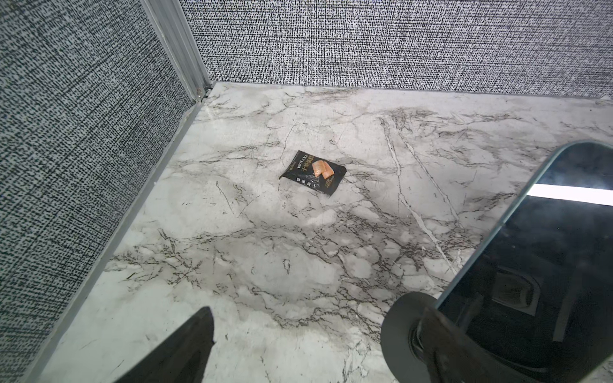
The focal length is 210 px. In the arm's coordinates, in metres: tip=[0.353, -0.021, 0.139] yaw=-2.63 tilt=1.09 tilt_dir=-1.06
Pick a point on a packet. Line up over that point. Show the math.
Packet: pixel (313, 172)
Where the gripper would land: (312, 337)
Gap right in the image ~ 0.001 m
Gap up in the image ~ 0.171 m
Image right, in the arm's axes = (cos(yaw), sin(yaw)) = (cos(-2.63), sin(-2.63)) = (-0.872, -0.490)
Image up, in the arm's axes = (-sin(yaw), cos(yaw)) = (0.490, -0.872)
Move = gap right * image right + gap up * image up = 0.001 * (-0.872, -0.490) + 0.171 * (0.490, -0.872) = (0.083, -0.150) m
Target = tip + move = (0.353, -0.021) + (0.083, -0.150) = (0.436, -0.171) m
Distance to move = sqrt(0.083**2 + (-0.150)**2) = 0.171 m
Lined up before the move (within 0.02 m)? 0.171 >= 0.02, so no
